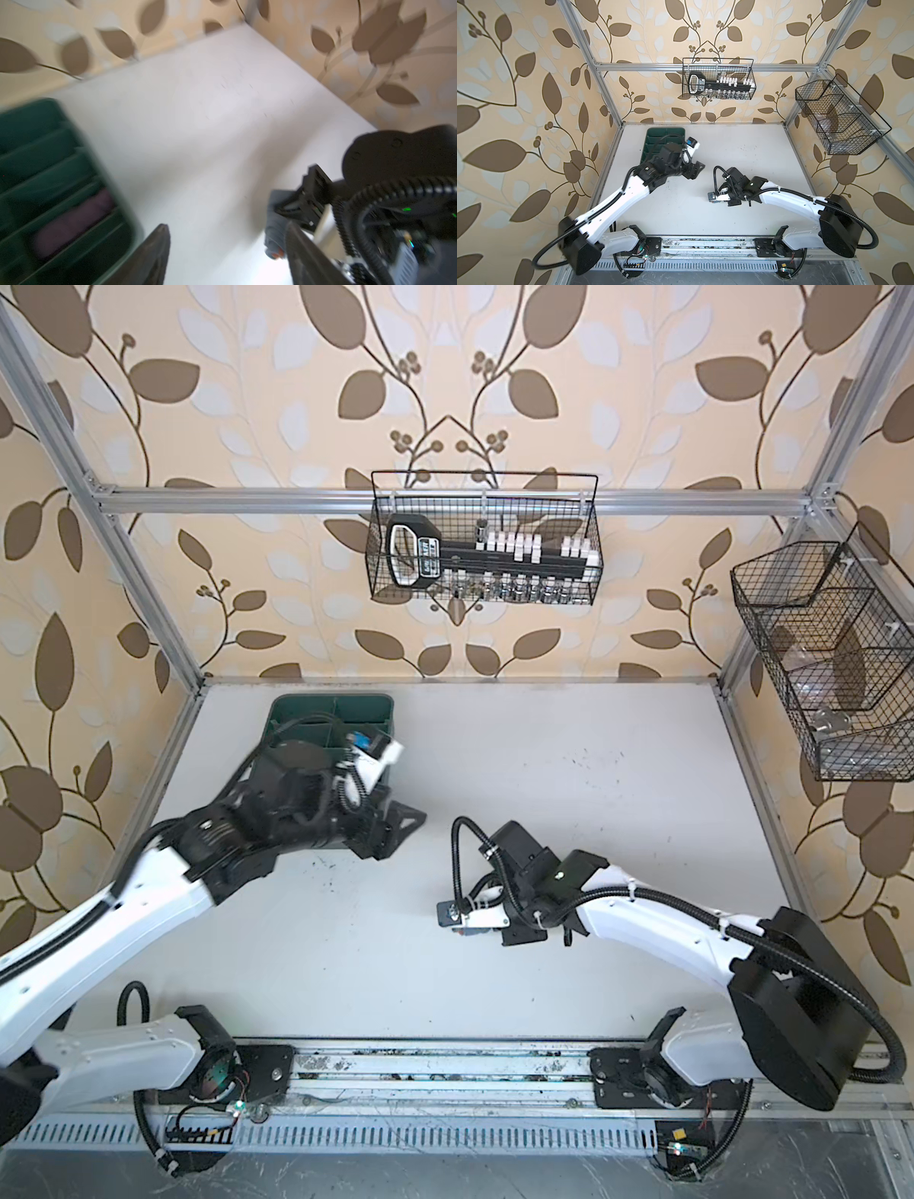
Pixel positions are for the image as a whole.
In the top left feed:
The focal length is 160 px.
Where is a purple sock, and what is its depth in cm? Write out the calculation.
Location: (74, 222)
Opposite edges: (64, 213), (80, 235)
Size in the image = √((80 − 64)² + (235 − 213)²) = 27 px
True size ≈ 4.2 cm
Distance from the camera = focal length × true size / size in the image = 160 × 4.2 / 27 = 24.9 cm
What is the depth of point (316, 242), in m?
0.201
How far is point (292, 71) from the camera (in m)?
0.597
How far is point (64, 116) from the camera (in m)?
0.296
